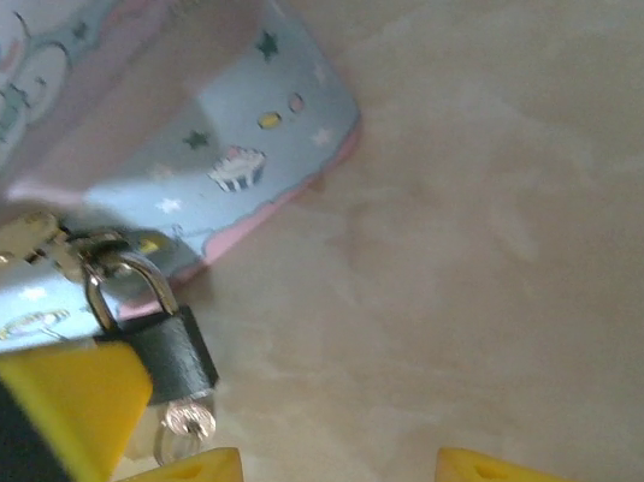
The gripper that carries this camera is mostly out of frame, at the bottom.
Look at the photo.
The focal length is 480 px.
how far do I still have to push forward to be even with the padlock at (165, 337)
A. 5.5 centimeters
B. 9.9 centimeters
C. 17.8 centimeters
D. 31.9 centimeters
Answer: A
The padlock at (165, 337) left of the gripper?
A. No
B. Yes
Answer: B
